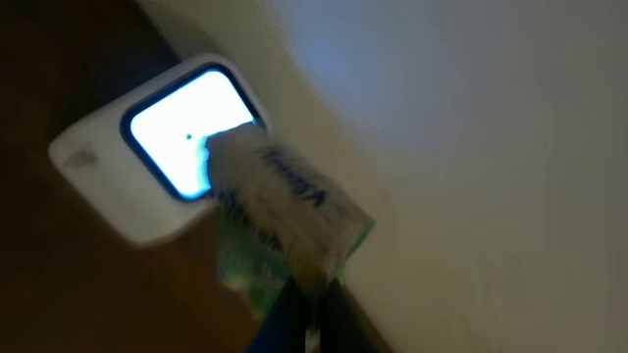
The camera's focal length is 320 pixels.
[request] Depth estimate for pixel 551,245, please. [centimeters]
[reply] Around 24.0cm
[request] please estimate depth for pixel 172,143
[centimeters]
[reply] Around 20.9cm
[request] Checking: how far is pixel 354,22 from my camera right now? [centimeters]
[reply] Around 20.6cm
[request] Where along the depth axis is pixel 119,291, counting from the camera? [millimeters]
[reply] Around 233mm
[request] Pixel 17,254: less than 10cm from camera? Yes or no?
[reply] No
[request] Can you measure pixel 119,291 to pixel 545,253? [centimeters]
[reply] Around 32.6cm
